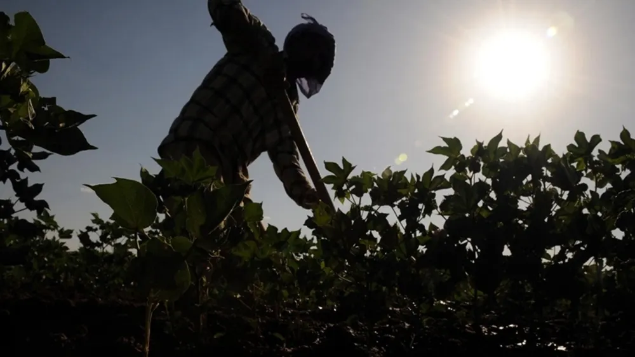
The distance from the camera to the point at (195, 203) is 1006 mm.
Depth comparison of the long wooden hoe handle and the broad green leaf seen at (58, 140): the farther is the long wooden hoe handle.
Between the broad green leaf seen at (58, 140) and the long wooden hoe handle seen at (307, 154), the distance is 1058 mm.
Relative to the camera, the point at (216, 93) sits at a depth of 2188 mm.
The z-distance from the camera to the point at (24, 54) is 1042 mm.
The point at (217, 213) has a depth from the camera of 1005 mm.
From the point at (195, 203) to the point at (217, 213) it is 37 mm.
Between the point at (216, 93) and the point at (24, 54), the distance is 1156 mm.
